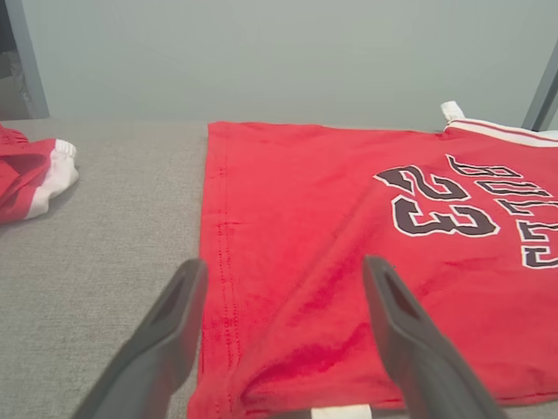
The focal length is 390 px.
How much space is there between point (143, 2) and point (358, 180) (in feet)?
1.680

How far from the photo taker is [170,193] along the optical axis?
30.3cm

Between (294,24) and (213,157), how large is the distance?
422mm

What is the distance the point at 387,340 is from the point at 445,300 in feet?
0.525

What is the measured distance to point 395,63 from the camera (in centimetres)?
71.0

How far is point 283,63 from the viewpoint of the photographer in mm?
697

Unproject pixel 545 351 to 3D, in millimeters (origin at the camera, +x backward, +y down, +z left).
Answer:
(-197, 74, -139)

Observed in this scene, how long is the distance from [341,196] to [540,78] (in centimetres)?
68.7

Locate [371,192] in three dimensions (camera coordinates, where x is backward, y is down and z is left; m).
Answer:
(-0.298, -0.013, -0.070)

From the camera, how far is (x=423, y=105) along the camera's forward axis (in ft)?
2.498

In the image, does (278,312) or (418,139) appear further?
(418,139)

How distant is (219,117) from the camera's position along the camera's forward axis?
746 millimetres

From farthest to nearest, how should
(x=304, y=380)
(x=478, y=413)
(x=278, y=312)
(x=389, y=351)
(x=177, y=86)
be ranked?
(x=177, y=86) → (x=278, y=312) → (x=304, y=380) → (x=389, y=351) → (x=478, y=413)

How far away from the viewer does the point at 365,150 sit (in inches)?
14.70

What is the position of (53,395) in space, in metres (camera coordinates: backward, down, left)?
(-0.174, 0.083, 0.101)

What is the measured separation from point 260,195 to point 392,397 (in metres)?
0.170

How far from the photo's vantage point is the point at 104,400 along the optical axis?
0.211 feet

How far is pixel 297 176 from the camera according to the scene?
32.3 cm

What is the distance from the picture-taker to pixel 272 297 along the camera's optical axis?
216 millimetres

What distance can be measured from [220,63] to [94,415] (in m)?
0.693

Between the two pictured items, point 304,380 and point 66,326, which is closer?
point 304,380

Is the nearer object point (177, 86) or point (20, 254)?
point (20, 254)

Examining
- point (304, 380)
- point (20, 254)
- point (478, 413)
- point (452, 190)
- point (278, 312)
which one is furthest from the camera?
point (452, 190)
